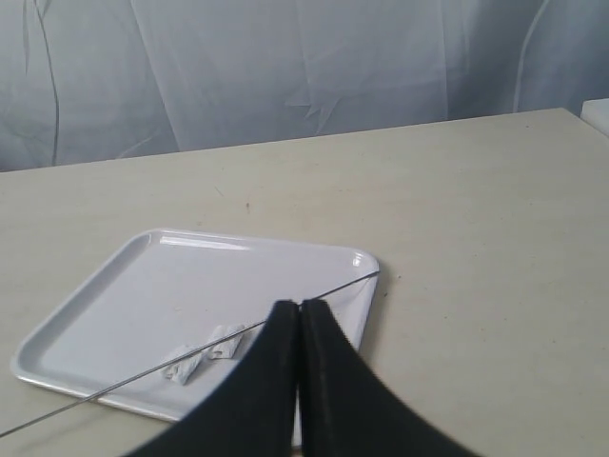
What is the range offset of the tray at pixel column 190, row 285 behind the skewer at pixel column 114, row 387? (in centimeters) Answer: 9.0 cm
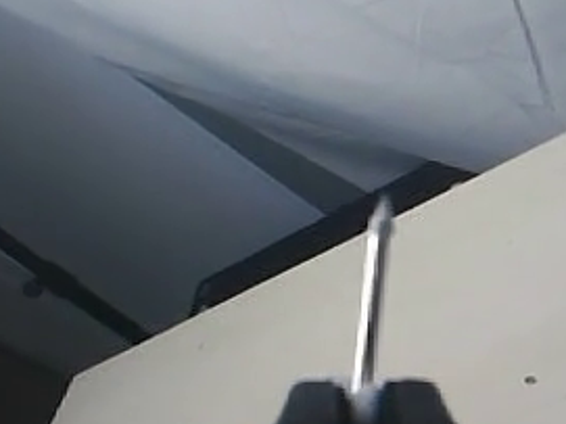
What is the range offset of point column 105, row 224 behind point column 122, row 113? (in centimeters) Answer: 25.1 cm
